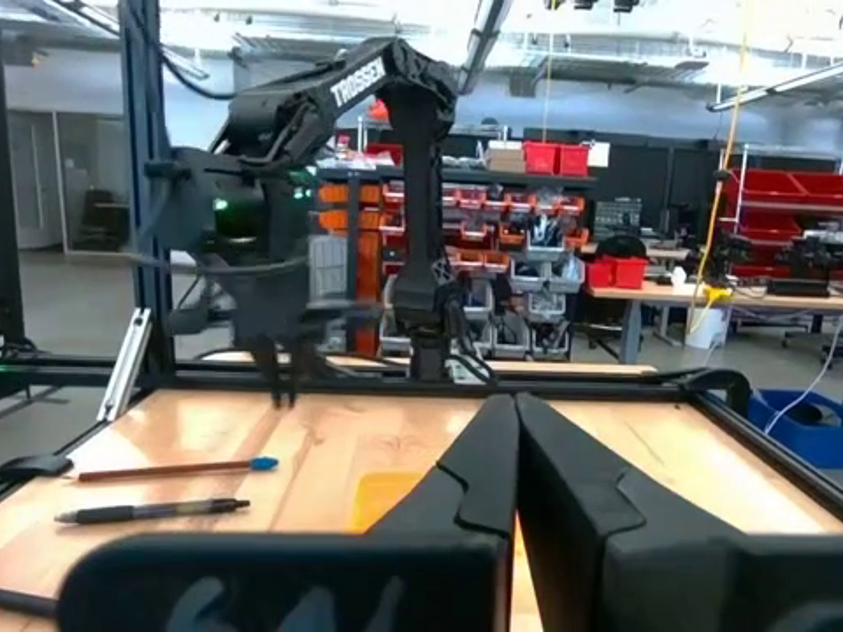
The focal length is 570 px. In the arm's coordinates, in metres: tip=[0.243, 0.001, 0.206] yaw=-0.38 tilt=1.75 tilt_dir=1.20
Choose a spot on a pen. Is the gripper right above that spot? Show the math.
Pen: at (220, 506)
Spot straight below the gripper: below the picture
Offset right in the picture ~ -0.196 m
Offset up in the picture ~ 0.328 m
Picture right, in the arm's axes = (cos(yaw), sin(yaw)) = (cos(-0.38), sin(-0.38)) = (0.929, -0.371)
Picture up, in the arm's axes = (-sin(yaw), cos(yaw)) = (0.371, 0.929)
Move = offset right * picture right + offset up * picture up = -0.196 * (0.929, -0.371) + 0.328 * (0.371, 0.929) = (-0.060, 0.377) m
Goal = tip + move = (0.243, 0.001) + (-0.060, 0.377) = (0.183, 0.378) m
Distance to move = sqrt((-0.060)**2 + 0.377**2) = 0.382 m
Lined up (within 0.02 m)? 0.382 >= 0.02, so no
